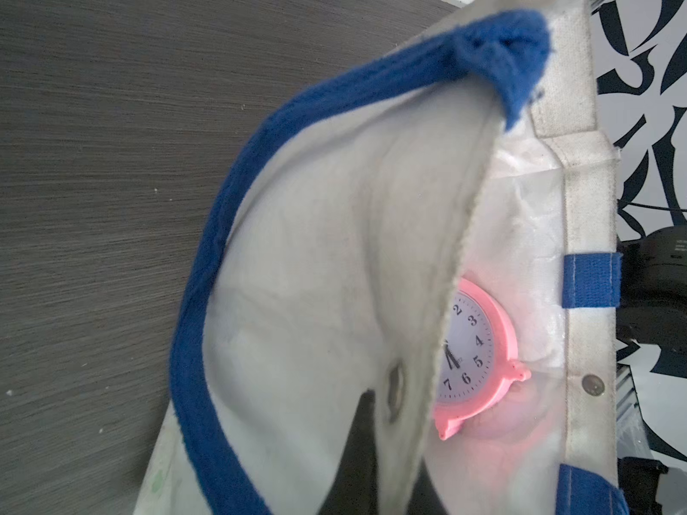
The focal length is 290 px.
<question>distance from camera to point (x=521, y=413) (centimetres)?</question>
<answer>21.9</answer>
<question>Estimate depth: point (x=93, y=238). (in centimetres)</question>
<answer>24.7</answer>
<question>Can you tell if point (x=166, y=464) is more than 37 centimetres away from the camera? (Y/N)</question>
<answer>N</answer>
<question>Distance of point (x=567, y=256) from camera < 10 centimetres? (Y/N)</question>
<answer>N</answer>
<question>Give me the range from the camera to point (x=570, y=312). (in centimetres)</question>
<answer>19.9</answer>
